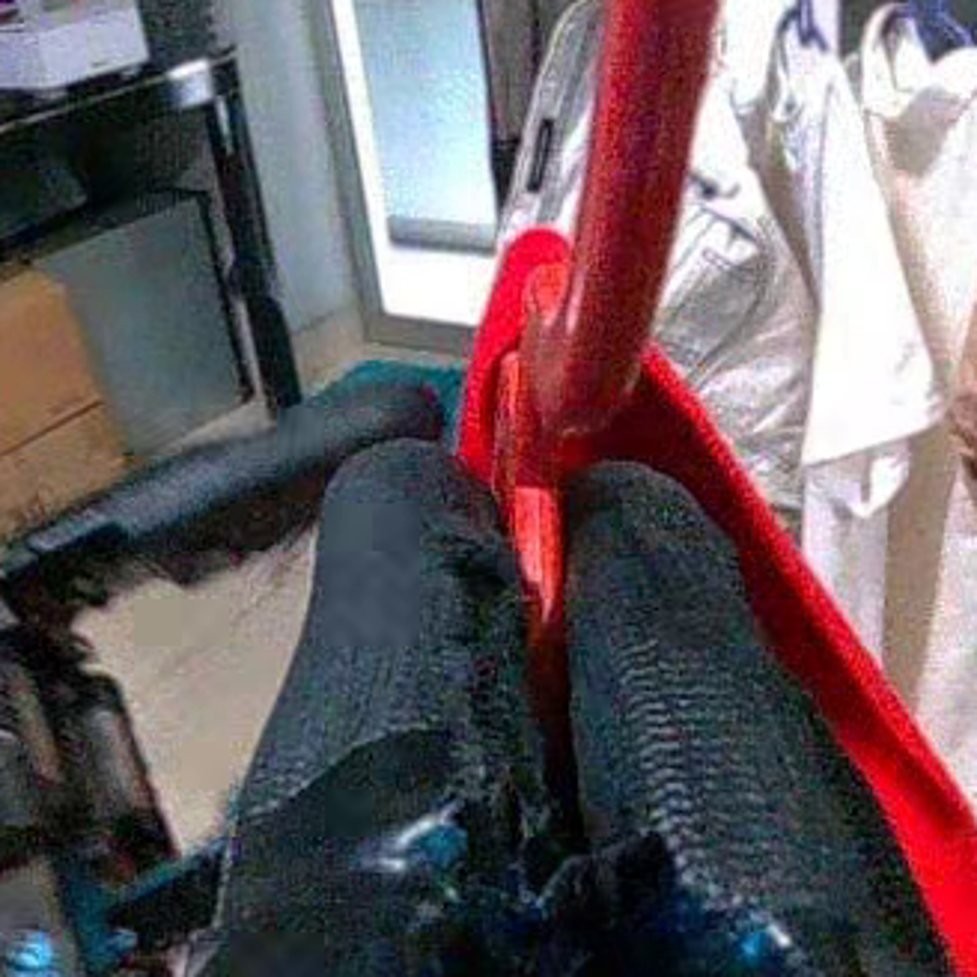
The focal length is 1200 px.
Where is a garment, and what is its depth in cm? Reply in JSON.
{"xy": [874, 376], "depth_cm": 69.5}
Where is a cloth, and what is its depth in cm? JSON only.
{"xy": [662, 430], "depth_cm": 11.6}
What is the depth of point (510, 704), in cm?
6.6
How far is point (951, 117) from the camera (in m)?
0.690
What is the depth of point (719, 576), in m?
0.074
